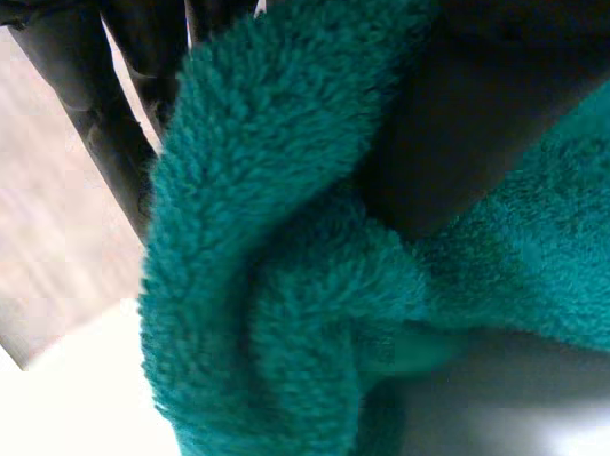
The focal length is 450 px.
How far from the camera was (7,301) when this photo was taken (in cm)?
60.2

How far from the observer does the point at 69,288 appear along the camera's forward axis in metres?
0.618

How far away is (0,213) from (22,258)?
0.067 m

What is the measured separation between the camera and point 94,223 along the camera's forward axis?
0.613 metres

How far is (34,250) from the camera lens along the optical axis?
601 millimetres

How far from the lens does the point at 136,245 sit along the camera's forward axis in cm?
63.0

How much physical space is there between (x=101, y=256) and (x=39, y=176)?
134mm

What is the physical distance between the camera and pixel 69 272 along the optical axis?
0.615 metres

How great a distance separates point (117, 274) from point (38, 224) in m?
0.124

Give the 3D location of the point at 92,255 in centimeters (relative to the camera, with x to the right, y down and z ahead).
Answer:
(-30.0, 3.9, 61.8)

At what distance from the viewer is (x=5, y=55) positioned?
0.561 m

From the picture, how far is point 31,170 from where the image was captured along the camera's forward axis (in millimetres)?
586

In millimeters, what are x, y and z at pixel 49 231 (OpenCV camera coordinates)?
(-352, 5, 602)

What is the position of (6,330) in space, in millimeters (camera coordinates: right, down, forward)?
(-421, 145, 605)

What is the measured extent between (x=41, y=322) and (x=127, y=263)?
0.485 ft

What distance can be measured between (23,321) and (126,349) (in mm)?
226

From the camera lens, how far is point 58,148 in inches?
23.24
